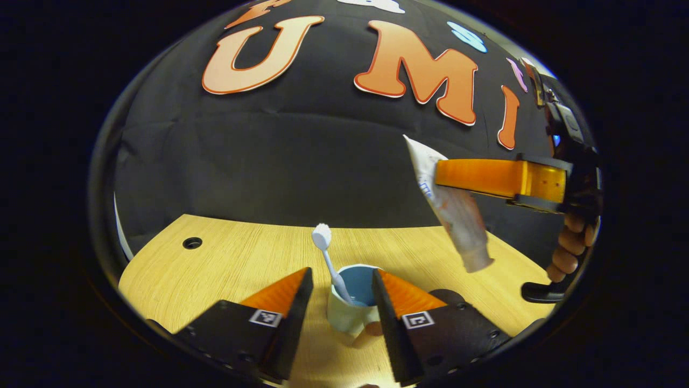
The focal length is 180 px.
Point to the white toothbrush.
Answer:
[322, 237]

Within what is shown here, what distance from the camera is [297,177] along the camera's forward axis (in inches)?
15.90

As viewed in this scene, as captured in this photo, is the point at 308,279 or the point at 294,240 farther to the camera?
the point at 294,240

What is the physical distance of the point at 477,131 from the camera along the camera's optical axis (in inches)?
14.80

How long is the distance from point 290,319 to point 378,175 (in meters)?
0.414

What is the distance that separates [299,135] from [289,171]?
9.9cm

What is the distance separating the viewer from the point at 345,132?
37.1 centimetres

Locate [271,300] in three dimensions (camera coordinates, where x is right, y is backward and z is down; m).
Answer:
(-0.048, -0.087, 0.079)

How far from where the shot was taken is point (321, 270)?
32.0 centimetres

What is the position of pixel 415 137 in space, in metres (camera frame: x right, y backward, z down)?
(0.193, -0.407, -0.179)

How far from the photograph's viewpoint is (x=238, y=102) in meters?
0.283

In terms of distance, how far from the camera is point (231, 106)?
284 millimetres

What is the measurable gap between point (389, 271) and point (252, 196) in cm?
39.3

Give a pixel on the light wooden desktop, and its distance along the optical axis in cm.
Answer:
[226,253], 30.2 cm

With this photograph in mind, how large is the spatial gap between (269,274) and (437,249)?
437 mm

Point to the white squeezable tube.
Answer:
[449,205]

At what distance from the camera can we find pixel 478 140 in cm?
38.3

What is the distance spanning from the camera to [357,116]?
1.165 feet

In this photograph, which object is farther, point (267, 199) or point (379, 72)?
point (267, 199)

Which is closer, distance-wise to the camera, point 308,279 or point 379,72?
point 308,279
